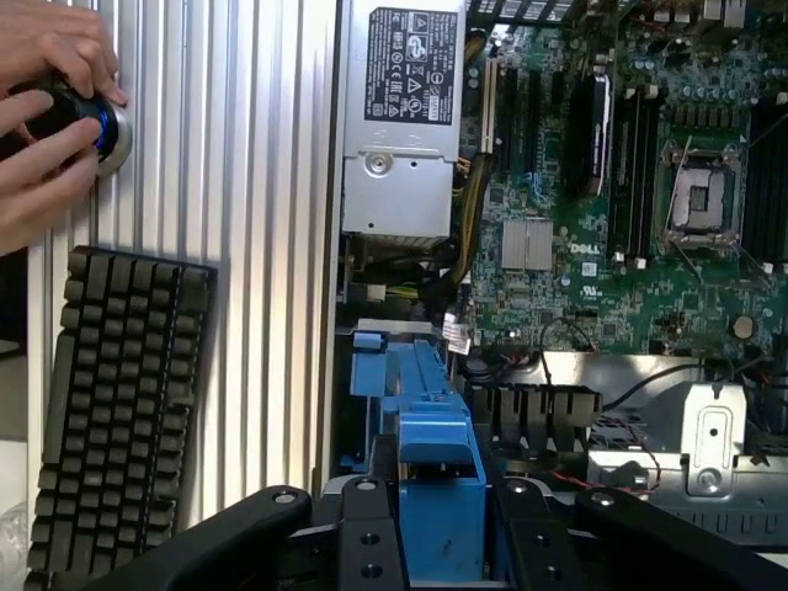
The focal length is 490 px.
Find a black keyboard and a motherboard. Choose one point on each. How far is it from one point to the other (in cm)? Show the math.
Black keyboard: at (136, 310), depth: about 41.2 cm
Motherboard: at (635, 216), depth: about 41.8 cm
Gap in the image plane: about 43.8 cm
Depth gap = 41.8 - 41.2 = 0.6 cm
Total distance = sqrt(gap in the image plane^2 + depth gap^2) = sqrt(43.8^2 + 0.6^2) = 43.8 cm
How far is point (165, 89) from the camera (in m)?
0.440
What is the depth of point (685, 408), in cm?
35.9
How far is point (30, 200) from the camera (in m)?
0.360
